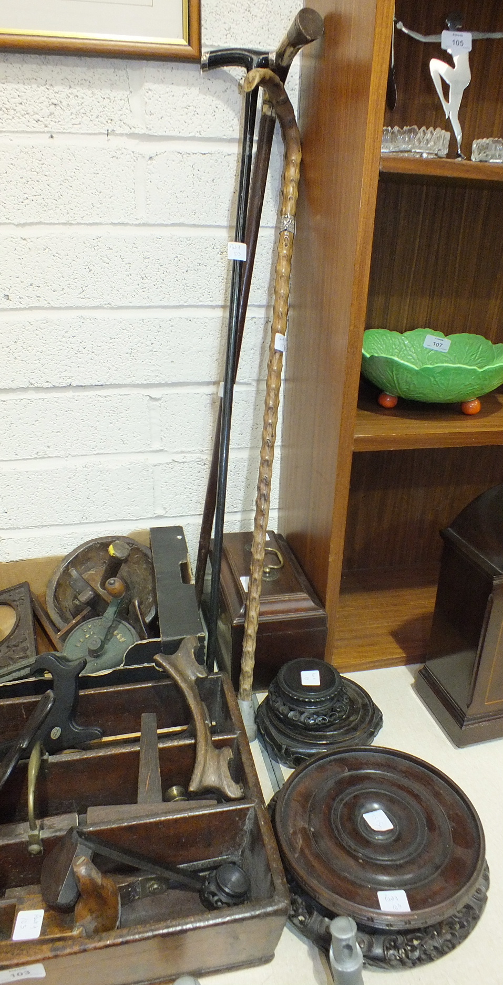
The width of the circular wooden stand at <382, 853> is 10.4 in.
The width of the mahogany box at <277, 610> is 6.0 in.
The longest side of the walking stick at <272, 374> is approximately 34.6 in.
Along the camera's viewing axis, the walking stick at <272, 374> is 41.8 in out.
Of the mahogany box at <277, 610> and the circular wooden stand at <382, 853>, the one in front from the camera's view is the circular wooden stand.
